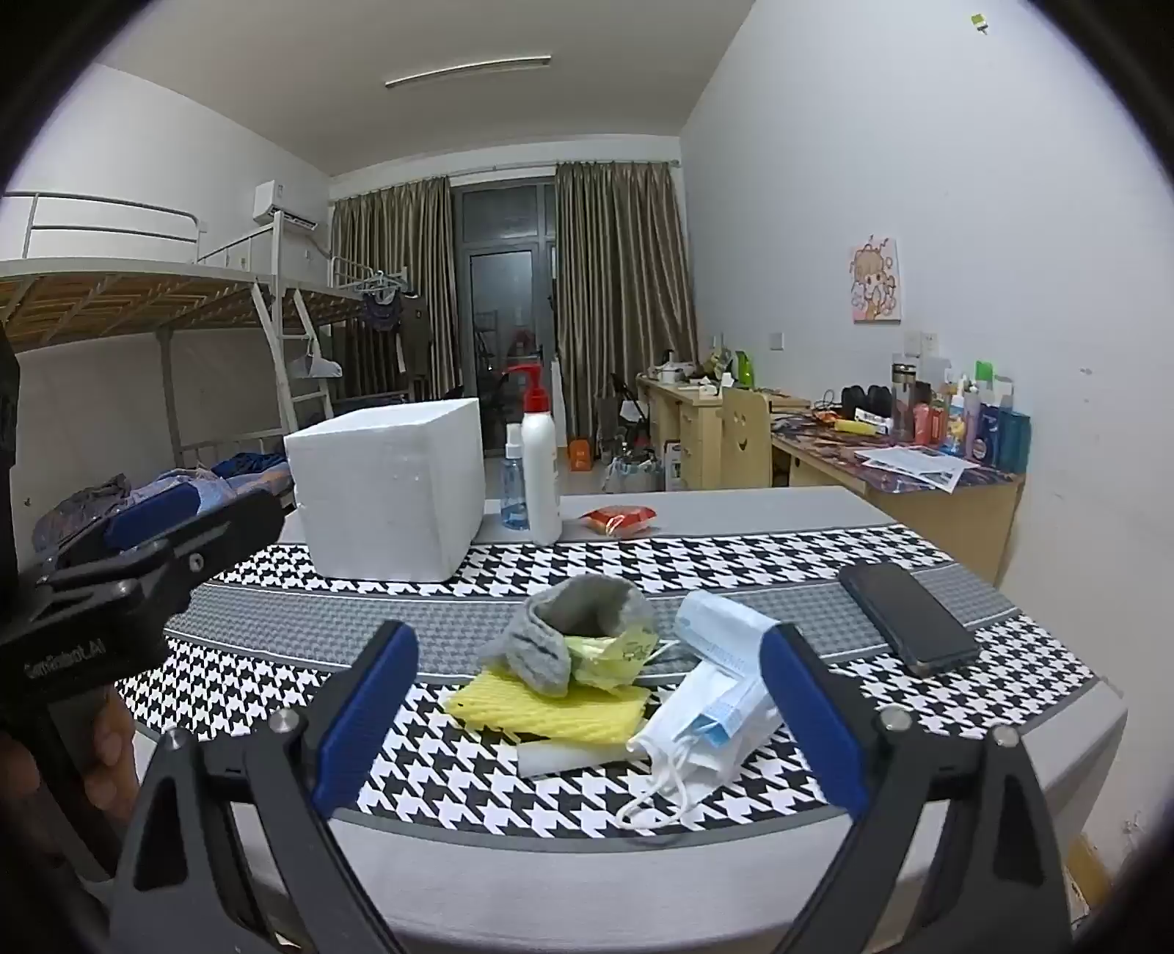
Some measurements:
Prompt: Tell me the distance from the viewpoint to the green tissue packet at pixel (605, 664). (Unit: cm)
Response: 24.5 centimeters

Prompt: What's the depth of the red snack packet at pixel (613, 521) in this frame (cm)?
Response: 51.6 centimeters

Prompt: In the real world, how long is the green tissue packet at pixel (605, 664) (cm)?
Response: 4.5 centimeters

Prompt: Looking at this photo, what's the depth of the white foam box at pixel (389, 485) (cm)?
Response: 39.1 centimeters

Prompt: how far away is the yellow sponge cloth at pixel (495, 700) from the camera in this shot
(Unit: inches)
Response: 9.6 inches

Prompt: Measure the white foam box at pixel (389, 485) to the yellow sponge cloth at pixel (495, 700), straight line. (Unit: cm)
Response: 23.7 centimeters

